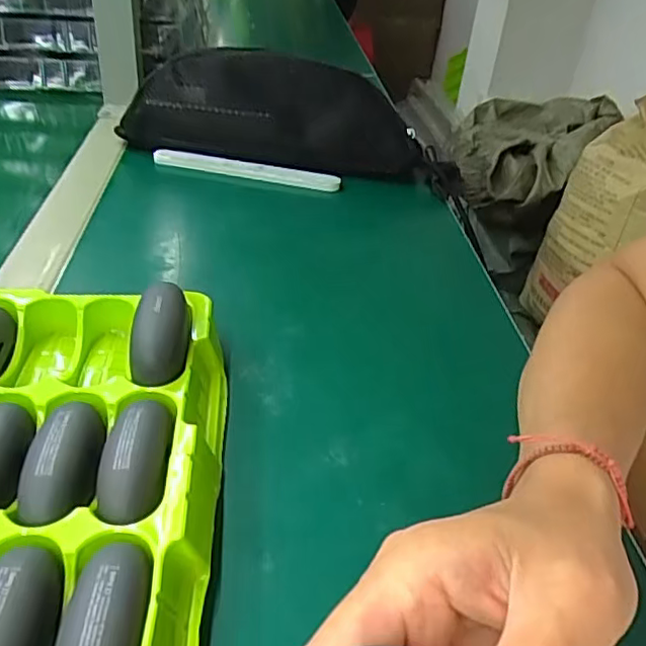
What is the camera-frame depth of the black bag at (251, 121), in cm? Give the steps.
Opposite edges: (122, 117), (422, 156)
True size parallel to the image plane ≈ 29.7 cm
Apparent size = √((422 − 122)² + (156 − 117)²) = 303 px
Focal length ≈ 610 px
Distance from the camera = focal length × true size ÷ apparent size = 610 × 29.7 ÷ 303 = 59.8 cm
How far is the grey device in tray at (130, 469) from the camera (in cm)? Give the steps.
Opposite edges: (145, 398), (123, 525)
True size parallel to the image plane ≈ 5.4 cm
Apparent size = √((145 − 123)² + (525 − 398)²) = 129 px
Distance from the camera = focal length × true size ÷ apparent size = 610 × 5.4 ÷ 129 = 25.5 cm
